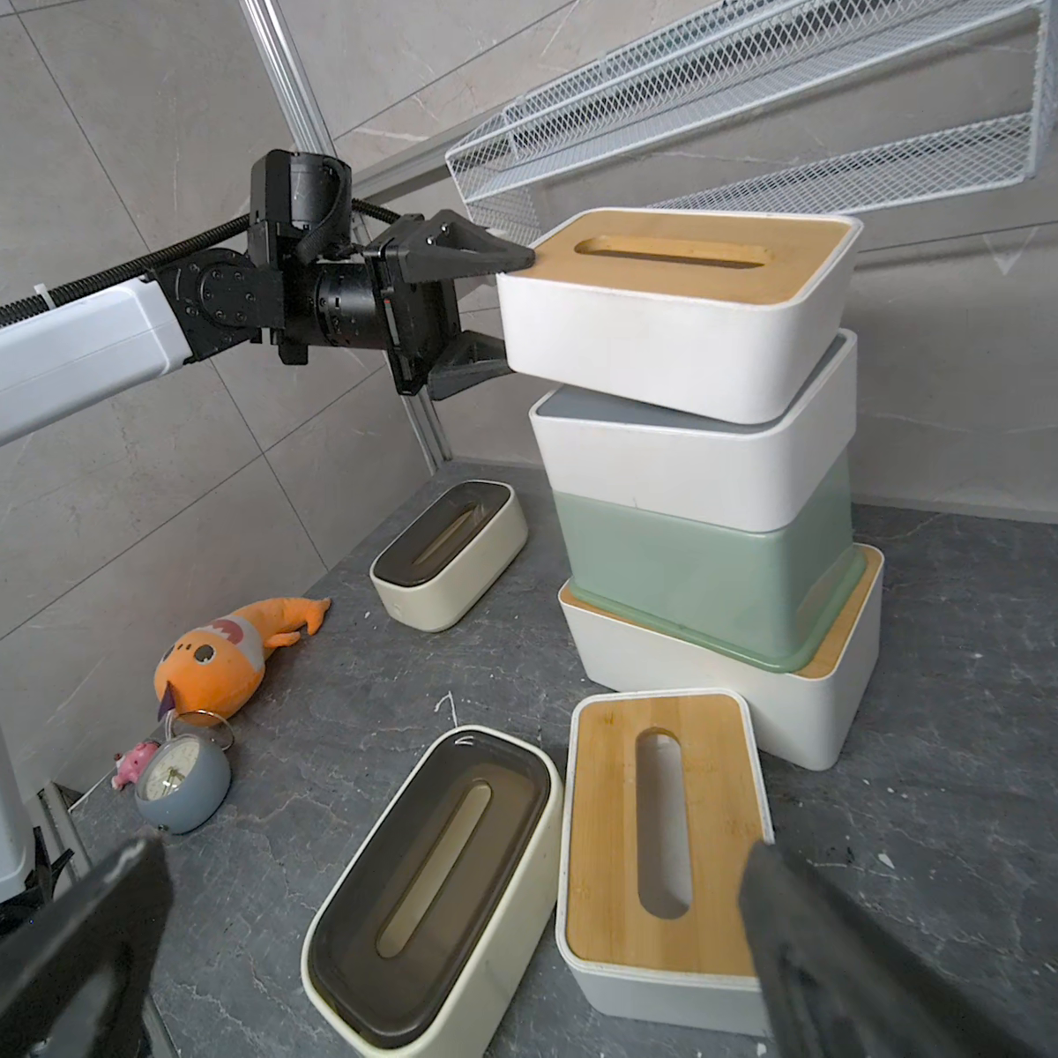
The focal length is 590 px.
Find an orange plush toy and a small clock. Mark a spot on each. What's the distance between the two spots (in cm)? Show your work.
Orange plush toy: pixel (208, 674), depth ≈ 65.1 cm
Small clock: pixel (185, 777), depth ≈ 58.3 cm
Difference across the image ≈ 7.9 cm
Depth difference = 65.1 - 58.3 = 6.8 cm
Straight-line distance = √(difference across the image² + depth difference²) = √(7.9² + 6.8²) = 10.4 cm
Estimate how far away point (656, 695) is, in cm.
44.1
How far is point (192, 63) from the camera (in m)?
0.738
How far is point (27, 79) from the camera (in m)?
0.632
